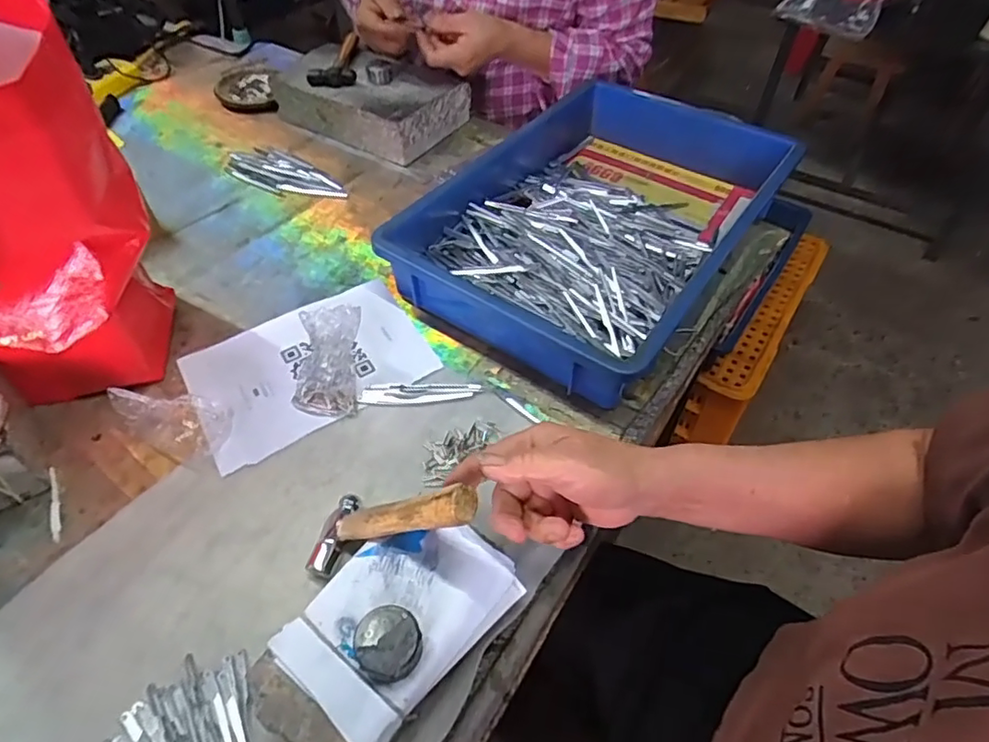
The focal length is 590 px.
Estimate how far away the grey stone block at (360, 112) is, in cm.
84.2
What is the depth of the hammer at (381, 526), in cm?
38.6
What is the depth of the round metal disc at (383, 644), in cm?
34.8
